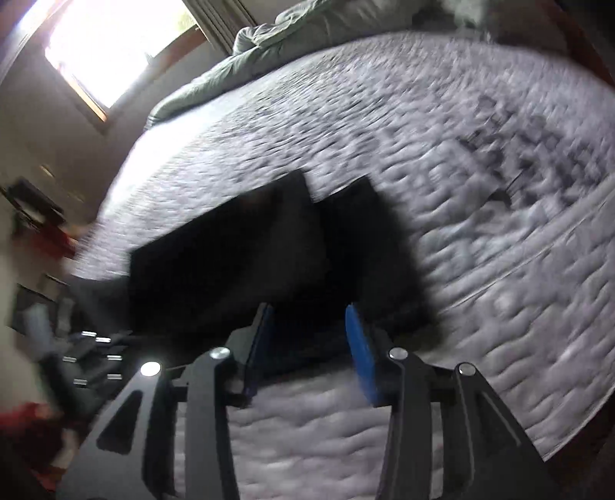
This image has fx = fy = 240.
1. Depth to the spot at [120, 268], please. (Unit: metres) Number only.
0.357
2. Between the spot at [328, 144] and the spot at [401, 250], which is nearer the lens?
spot at [401, 250]
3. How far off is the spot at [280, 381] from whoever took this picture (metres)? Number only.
0.144
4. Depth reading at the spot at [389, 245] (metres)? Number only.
0.146
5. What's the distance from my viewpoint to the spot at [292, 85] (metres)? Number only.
0.400
